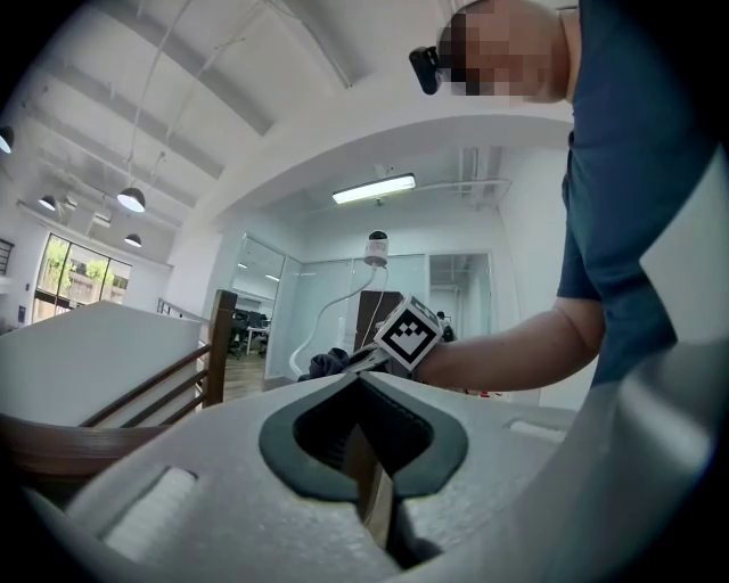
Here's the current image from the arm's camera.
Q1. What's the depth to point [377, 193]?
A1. Approximately 213.9 cm.

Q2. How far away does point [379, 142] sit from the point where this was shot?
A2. Maybe 82.5 cm.

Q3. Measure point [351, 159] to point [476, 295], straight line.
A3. Roughly 257.4 cm.

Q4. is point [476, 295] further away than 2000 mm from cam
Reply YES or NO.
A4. YES.

